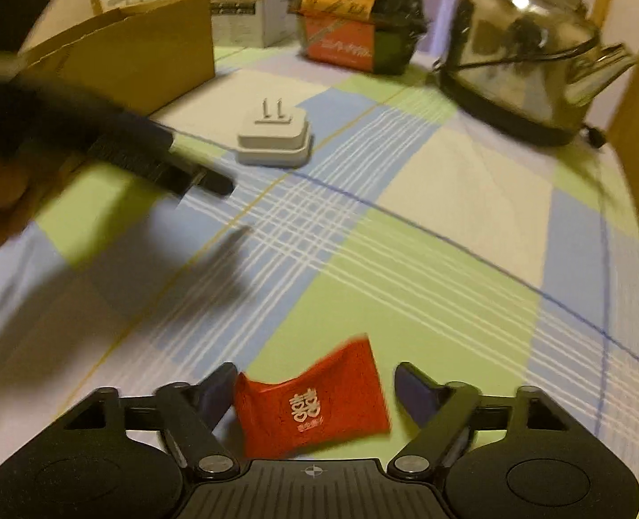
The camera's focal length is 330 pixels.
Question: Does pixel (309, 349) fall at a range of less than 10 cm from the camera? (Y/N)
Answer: N

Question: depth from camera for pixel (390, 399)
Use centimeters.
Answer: ~15.9 cm

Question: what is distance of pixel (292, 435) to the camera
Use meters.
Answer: ~0.124 m

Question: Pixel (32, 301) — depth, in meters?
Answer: ~0.178 m

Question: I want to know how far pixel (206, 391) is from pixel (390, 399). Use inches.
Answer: ~4.0 in

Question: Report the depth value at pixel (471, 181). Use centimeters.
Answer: ~27.9 cm

